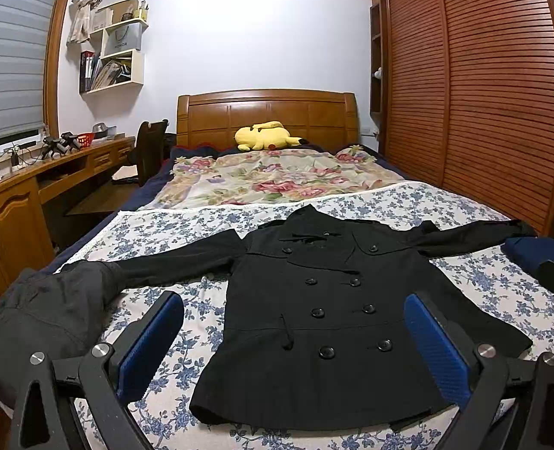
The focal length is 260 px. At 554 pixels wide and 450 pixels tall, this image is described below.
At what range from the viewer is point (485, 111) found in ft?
2.544

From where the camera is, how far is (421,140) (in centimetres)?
131.0

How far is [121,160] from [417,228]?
1.946m

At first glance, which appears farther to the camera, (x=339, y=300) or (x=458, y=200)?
(x=458, y=200)

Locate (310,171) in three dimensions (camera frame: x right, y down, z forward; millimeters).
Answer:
(184, -297, 1466)

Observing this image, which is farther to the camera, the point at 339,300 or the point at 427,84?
the point at 427,84

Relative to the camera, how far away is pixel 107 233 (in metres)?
0.745

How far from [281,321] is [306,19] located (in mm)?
2285

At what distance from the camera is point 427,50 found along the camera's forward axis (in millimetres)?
1064

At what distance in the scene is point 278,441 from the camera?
22.2 cm

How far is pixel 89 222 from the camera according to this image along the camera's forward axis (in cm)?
118.4

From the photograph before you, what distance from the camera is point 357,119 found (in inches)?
79.47

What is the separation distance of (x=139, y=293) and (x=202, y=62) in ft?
6.410

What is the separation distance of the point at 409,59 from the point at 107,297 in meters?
1.831

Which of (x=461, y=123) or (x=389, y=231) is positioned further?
(x=461, y=123)

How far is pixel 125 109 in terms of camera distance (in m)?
1.825

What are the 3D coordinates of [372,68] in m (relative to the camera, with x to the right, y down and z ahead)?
(0.795, -1.344, 1.894)

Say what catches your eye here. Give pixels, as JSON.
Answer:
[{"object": "dark garment", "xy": [38, 319]}]
